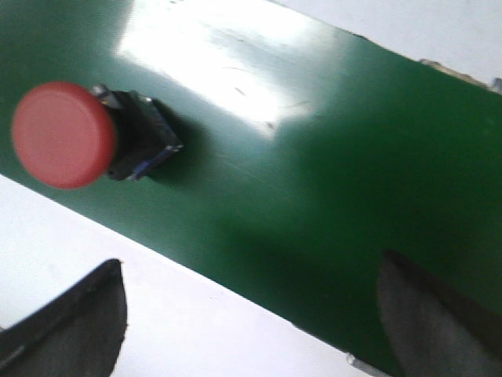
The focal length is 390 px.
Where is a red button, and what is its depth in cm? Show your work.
Pixel: (63, 133)
Edges: (63, 82), (63, 188)
Size in the image = 188 - 82 = 106 px
True size ~ 3.8 cm
Distance = focal length * true size / size in the image = 390 * 3.8 / 106 = 14.0 cm
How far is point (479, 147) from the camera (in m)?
0.188
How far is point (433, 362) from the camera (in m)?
0.087
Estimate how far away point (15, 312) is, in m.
0.320
